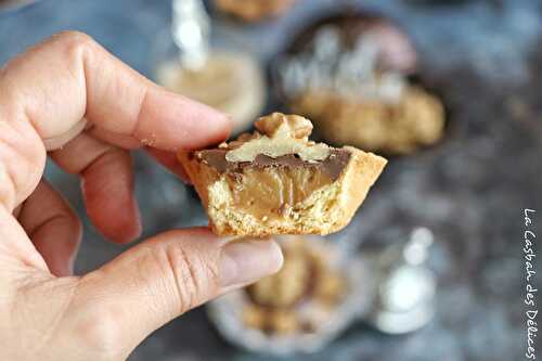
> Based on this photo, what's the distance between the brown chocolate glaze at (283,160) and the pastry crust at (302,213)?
approx. 0.6 inches
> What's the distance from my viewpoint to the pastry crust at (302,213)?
approx. 9.9 inches
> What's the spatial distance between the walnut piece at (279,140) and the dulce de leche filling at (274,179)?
approx. 0.5 inches
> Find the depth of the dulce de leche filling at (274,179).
approx. 9.8 inches
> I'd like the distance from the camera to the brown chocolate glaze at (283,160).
approx. 9.8 inches
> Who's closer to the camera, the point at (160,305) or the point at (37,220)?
the point at (160,305)
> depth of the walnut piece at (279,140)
approx. 10.0 inches
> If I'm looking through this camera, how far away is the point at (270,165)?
approx. 9.8 inches
